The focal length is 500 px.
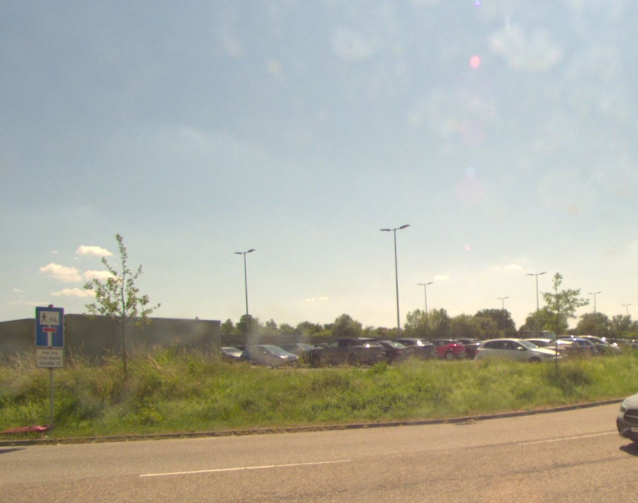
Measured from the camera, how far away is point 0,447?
12555mm

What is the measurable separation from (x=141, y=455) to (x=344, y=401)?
194 inches

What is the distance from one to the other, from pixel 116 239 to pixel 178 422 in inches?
217

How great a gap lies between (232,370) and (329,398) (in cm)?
415

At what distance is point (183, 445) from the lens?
1172 cm

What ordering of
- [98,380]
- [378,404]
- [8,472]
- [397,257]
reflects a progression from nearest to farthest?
[8,472] < [378,404] < [98,380] < [397,257]

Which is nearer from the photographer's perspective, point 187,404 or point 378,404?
point 378,404

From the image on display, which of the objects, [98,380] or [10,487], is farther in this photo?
[98,380]

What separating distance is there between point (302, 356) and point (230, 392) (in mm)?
15689

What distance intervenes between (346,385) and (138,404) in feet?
17.3

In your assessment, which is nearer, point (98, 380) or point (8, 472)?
point (8, 472)

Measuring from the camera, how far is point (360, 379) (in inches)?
612

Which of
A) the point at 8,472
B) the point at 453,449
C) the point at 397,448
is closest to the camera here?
the point at 453,449

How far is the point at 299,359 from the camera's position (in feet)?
98.8

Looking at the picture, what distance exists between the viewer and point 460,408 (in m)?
12.6

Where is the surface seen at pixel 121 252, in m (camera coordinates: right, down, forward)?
(-4.99, 0.20, 15.82)

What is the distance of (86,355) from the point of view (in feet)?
63.2

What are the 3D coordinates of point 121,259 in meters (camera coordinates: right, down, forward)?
(-4.98, 0.39, 15.74)

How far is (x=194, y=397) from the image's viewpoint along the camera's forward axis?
14.6m

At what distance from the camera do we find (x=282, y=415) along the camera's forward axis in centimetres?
1316

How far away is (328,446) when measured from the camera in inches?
397

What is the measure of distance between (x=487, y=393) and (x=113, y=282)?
35.7ft

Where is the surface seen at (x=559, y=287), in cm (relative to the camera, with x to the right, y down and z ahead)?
(854, 108, 1641)
